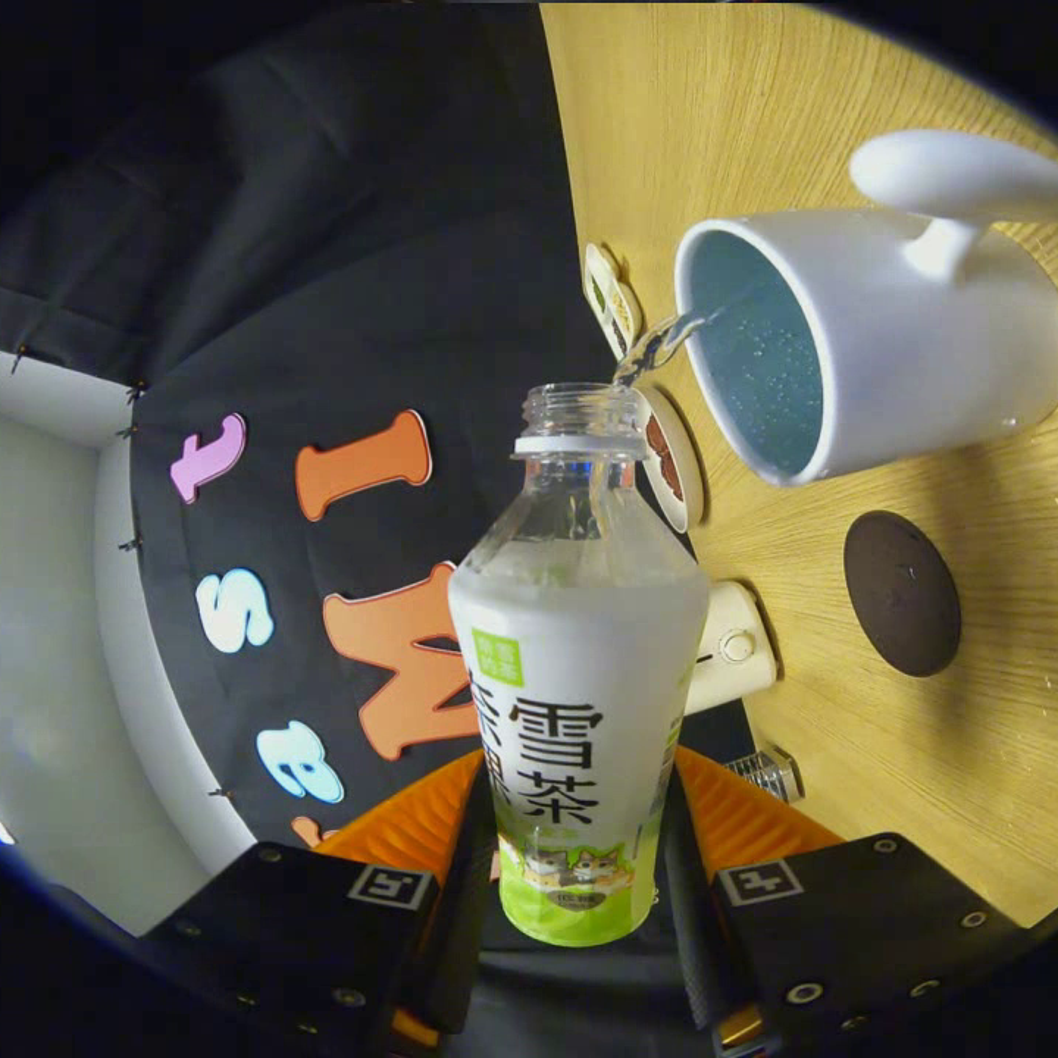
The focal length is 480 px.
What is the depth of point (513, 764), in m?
0.101
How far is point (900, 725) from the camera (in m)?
0.216
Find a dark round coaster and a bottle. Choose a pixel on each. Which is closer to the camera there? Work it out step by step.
Dark round coaster: pixel (901, 589), depth ~ 19.4 cm
Bottle: pixel (582, 585), depth ~ 8.8 cm
Depths: 8.8 < 19.4
Closer: bottle
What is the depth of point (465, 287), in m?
0.800
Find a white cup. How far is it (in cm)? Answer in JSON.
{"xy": [889, 354], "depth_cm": 6.5}
